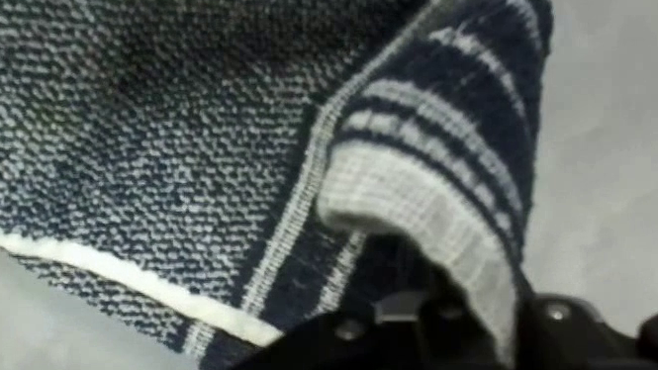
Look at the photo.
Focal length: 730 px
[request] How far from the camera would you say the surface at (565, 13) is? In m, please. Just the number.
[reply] 0.342
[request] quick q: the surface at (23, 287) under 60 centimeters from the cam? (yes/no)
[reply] yes
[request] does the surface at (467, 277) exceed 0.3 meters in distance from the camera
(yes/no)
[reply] no
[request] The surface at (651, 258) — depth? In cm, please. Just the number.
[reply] 42.0
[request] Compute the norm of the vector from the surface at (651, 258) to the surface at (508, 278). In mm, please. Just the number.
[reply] 322
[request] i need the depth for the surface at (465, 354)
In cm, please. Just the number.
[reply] 11.1
